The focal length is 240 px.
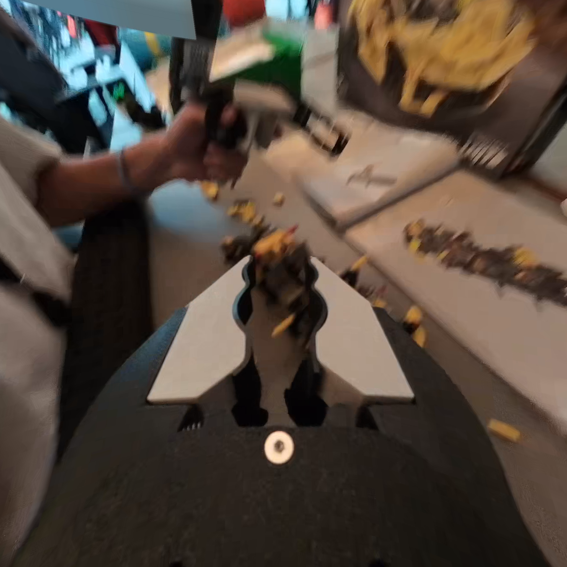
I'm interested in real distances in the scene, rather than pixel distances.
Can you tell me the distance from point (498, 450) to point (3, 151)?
59.4 centimetres

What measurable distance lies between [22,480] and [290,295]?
263 mm

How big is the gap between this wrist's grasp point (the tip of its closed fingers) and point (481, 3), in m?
0.36

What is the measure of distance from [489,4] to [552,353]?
0.35 metres

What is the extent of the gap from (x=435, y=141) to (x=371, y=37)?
0.699 feet

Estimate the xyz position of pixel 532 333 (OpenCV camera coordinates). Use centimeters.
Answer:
(21.8, 4.4, 20.8)

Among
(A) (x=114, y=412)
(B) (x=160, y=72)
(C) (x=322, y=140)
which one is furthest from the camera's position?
(B) (x=160, y=72)

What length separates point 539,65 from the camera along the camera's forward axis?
0.766ft

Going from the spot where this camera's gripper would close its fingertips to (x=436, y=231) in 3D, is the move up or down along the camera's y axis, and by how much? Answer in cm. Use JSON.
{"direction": "up", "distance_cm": 4.6}

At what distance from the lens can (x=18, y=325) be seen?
0.740ft

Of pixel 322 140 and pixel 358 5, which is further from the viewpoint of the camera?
pixel 358 5

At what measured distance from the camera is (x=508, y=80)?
0.846ft

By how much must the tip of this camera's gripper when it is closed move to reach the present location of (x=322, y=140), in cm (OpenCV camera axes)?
(3.7, -11.8, 6.9)

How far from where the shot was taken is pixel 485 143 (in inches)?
11.94

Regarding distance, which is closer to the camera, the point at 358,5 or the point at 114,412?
the point at 114,412

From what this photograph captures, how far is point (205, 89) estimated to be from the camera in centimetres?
23.4

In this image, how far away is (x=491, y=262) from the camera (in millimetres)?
250

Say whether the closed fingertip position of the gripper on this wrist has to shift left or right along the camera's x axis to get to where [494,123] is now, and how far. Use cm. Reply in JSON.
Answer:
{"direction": "right", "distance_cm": 25.4}

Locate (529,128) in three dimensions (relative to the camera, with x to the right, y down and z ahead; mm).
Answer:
(269, -170, 260)

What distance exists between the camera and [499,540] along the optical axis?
0.133 ft

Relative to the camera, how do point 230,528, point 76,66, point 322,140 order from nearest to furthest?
point 230,528 → point 322,140 → point 76,66

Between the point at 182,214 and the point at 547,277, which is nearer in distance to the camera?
the point at 547,277

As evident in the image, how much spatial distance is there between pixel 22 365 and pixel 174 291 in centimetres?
14.8

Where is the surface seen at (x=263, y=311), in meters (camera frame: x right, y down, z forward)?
(-0.022, 0.032, 0.268)

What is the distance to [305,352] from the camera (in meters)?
0.23

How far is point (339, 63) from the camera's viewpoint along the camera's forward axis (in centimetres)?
46.5

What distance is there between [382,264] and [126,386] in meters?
0.26
